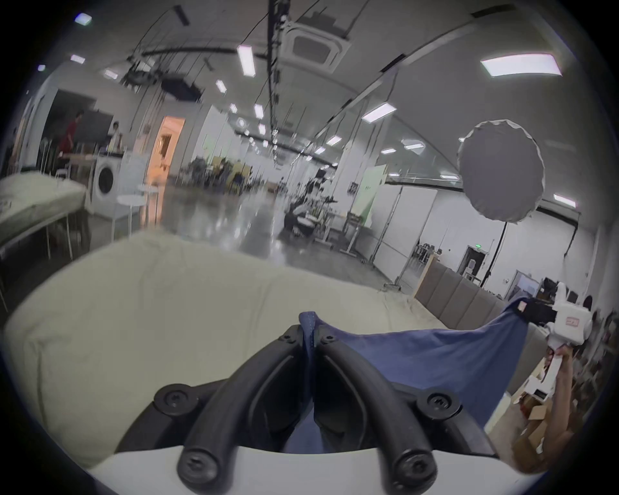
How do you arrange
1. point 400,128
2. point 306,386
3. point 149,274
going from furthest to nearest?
point 400,128 → point 149,274 → point 306,386

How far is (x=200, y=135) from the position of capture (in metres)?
4.88

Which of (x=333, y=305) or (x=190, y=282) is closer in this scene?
(x=190, y=282)

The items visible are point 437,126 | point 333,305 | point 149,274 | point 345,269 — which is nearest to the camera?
point 149,274

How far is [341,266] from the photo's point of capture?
10.170ft

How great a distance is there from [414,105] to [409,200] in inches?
168.52

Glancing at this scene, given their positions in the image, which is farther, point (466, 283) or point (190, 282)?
point (466, 283)

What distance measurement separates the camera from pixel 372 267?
3.66m

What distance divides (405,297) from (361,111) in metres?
6.86

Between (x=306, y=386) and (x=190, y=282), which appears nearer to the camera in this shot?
(x=306, y=386)

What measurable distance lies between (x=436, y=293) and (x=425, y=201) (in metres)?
2.12

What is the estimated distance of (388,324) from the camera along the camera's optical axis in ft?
2.70

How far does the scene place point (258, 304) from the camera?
0.65 metres

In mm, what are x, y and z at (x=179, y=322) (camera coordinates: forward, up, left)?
(406, -211, 370)

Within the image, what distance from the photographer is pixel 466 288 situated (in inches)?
35.17

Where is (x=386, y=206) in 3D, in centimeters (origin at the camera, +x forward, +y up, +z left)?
(371.1, 90.9, -166.9)

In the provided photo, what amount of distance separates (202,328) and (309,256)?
2.66 metres

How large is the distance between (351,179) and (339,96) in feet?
11.00

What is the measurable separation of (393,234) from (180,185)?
21.020ft

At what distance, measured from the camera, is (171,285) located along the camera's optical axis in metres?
0.53

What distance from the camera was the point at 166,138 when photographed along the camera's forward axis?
4.49 m

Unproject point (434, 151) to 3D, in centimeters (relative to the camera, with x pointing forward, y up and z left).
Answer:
(615.4, 427.1, -551.1)

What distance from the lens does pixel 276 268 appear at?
99.9cm
